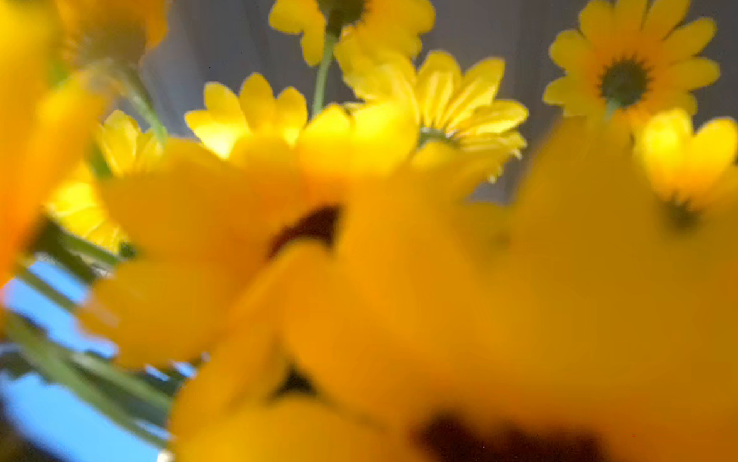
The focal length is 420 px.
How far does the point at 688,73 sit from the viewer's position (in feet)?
0.610

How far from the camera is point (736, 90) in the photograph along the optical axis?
0.188m

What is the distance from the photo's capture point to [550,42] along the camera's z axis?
21.6cm

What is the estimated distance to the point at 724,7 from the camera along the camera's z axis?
176 mm
